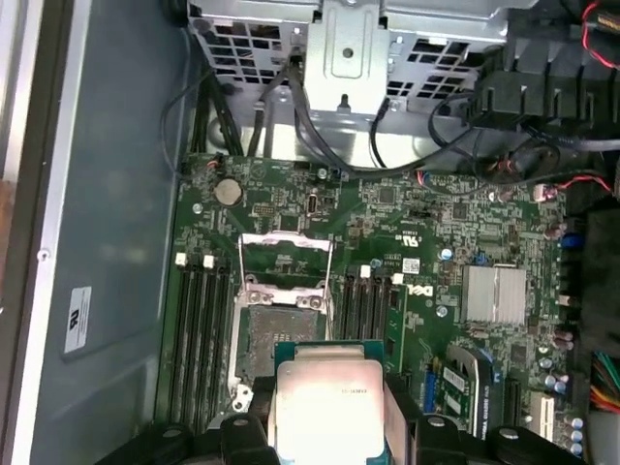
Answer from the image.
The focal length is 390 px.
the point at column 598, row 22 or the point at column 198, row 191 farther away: the point at column 198, row 191
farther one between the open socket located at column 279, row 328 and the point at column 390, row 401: the open socket located at column 279, row 328
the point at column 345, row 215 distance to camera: 30.0 centimeters
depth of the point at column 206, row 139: 32.1 centimeters
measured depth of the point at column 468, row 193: 29.4 centimeters
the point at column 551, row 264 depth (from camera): 29.7 centimeters
